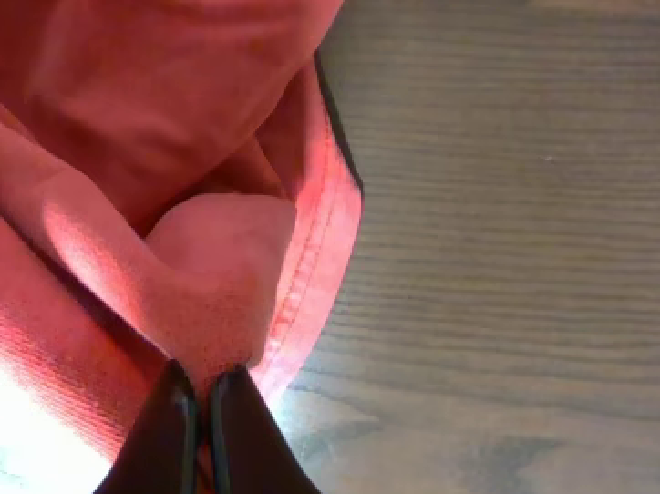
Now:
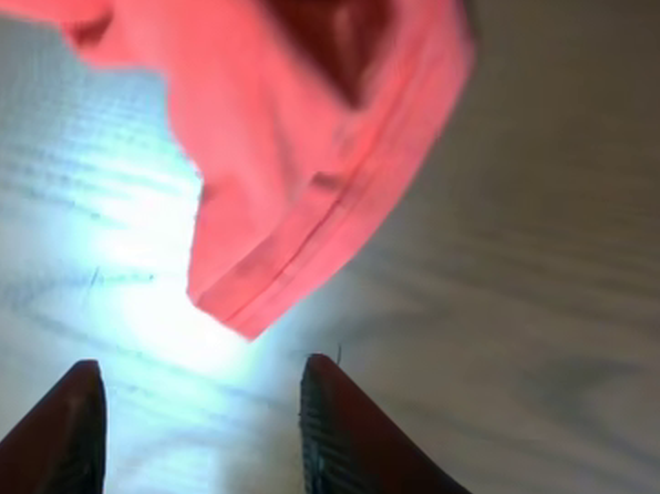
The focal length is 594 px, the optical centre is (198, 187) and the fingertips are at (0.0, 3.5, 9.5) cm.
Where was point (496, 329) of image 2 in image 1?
[436, 424]
